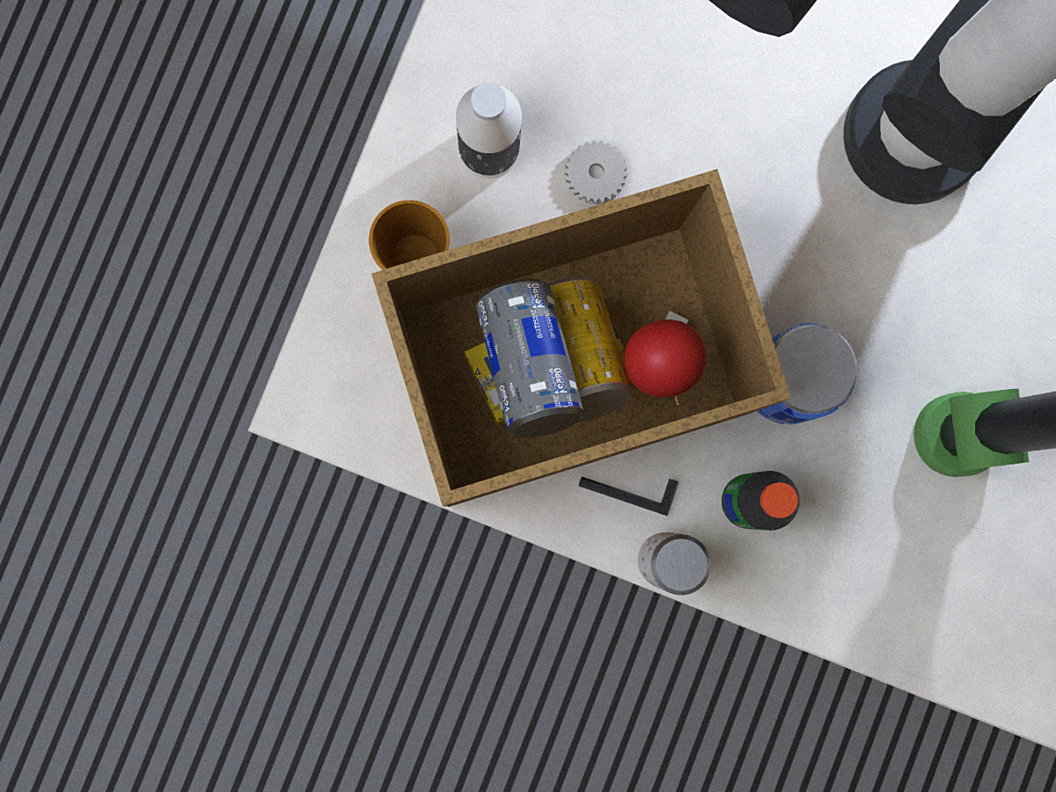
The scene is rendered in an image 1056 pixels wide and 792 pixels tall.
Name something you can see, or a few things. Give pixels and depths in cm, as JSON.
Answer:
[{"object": "bottle", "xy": [760, 501], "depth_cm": 137.1}, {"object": "jar", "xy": [812, 373], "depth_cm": 141.2}]

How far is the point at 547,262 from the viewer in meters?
1.492

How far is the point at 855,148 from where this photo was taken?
152.1cm

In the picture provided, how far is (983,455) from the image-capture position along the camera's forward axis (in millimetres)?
1401

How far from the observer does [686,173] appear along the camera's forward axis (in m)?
1.550

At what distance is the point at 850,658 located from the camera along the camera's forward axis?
152.0 cm

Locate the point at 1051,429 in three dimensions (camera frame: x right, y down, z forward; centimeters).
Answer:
(41.9, 2.7, 127.8)

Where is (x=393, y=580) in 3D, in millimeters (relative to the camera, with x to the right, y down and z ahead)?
(-184, 253, 2189)

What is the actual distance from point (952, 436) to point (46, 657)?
4.269 feet

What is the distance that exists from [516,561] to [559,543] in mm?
681

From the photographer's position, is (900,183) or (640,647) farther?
(640,647)

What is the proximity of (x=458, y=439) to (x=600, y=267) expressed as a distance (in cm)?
21.5

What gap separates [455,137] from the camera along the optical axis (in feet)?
5.075

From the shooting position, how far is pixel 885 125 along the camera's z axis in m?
1.501

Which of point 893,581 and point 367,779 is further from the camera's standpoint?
point 367,779

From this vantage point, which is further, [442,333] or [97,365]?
[97,365]

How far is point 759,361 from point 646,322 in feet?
0.692

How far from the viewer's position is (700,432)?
60.31 inches
